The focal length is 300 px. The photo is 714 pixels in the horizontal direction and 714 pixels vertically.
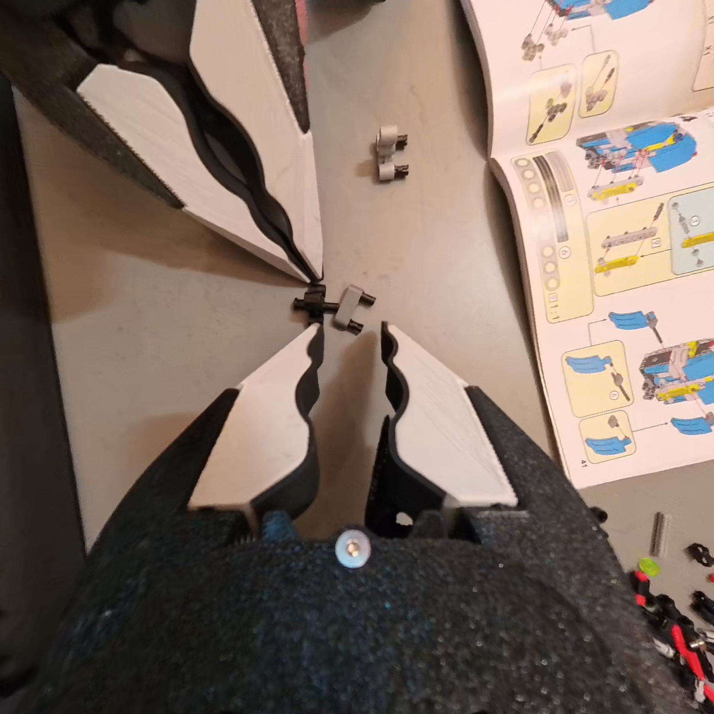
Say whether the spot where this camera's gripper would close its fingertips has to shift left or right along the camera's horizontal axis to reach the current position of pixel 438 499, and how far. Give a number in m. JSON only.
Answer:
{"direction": "right", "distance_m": 0.018}

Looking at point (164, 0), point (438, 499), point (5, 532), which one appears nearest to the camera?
point (438, 499)

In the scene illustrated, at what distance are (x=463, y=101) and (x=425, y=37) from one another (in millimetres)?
41

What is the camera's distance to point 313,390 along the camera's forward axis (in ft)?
0.35

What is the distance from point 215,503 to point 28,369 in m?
0.17

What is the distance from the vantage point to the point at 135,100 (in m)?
0.10

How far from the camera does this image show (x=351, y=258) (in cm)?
16.7

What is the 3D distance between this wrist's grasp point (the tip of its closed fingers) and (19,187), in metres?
0.20

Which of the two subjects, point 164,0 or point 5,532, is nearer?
point 164,0

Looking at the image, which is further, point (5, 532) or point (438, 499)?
point (5, 532)

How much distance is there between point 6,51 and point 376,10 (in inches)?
6.75

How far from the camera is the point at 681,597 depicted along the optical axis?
16.4 cm

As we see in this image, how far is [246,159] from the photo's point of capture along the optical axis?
0.17 m

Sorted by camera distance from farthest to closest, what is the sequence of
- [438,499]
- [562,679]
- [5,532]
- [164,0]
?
1. [5,532]
2. [164,0]
3. [438,499]
4. [562,679]

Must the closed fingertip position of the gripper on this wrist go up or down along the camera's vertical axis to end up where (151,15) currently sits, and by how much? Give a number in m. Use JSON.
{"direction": "up", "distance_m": 0.098}

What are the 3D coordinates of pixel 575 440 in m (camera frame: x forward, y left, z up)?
(0.162, -0.118, -0.045)

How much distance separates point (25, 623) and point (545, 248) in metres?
0.32

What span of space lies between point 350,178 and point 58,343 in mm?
188

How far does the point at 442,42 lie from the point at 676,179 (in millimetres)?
141

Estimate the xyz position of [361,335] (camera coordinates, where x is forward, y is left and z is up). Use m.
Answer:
(0.167, -0.002, 0.012)

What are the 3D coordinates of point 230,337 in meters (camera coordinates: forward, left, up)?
(0.168, 0.071, 0.011)

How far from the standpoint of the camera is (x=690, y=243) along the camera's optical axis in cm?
15.3

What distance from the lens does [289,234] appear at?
0.453 feet

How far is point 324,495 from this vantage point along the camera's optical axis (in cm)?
16.7

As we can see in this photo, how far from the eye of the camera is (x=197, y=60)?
9.4 cm

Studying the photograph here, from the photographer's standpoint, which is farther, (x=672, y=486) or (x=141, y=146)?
(x=672, y=486)

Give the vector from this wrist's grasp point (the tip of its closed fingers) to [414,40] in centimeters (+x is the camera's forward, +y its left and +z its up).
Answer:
(1.3, -3.3, 16.0)
